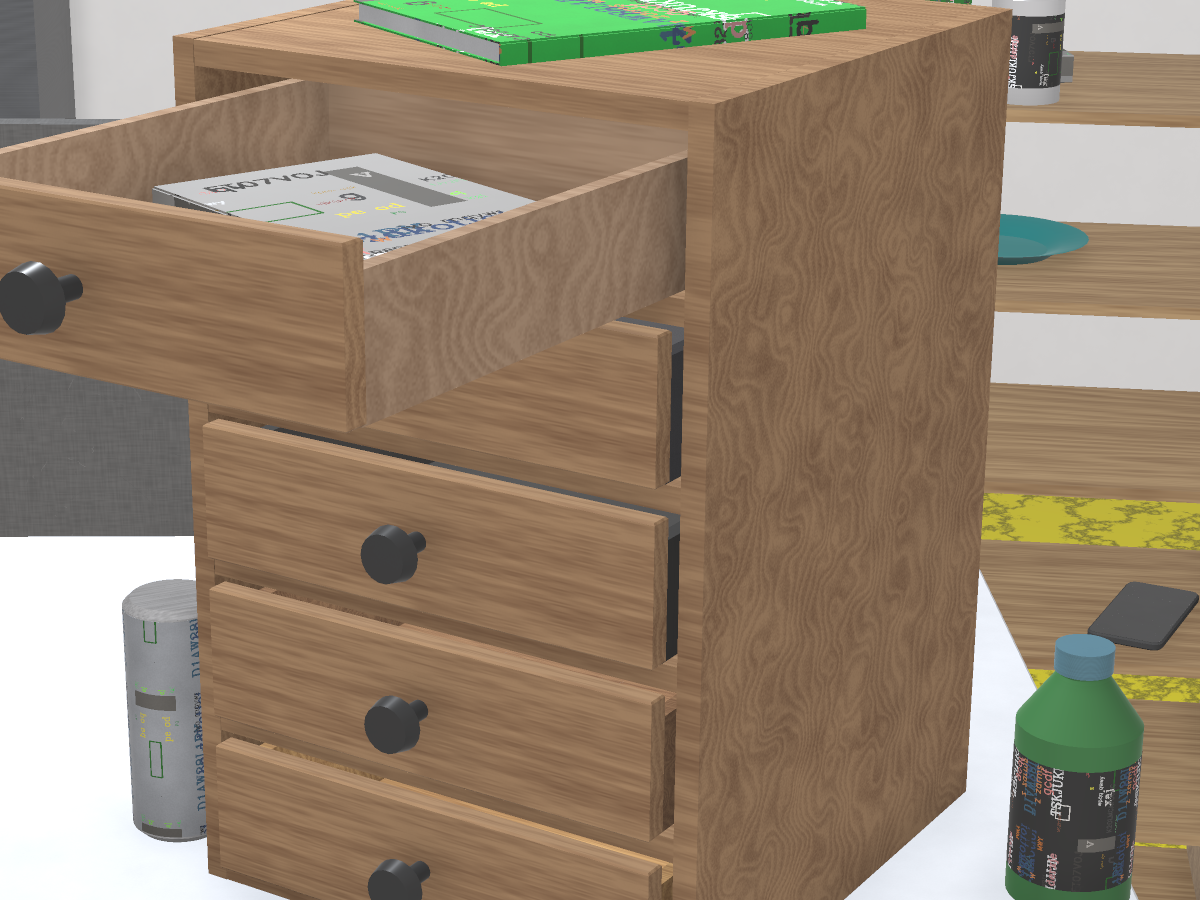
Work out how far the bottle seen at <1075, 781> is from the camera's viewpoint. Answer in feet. 4.3
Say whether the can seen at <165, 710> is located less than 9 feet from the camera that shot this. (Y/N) Y
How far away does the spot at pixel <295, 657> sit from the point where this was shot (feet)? 4.2
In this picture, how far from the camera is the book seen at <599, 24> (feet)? 3.9
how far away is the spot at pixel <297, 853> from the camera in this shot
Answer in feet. 4.3
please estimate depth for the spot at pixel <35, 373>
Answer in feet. 6.2
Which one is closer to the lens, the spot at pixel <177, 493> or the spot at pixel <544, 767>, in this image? spot at pixel <544, 767>
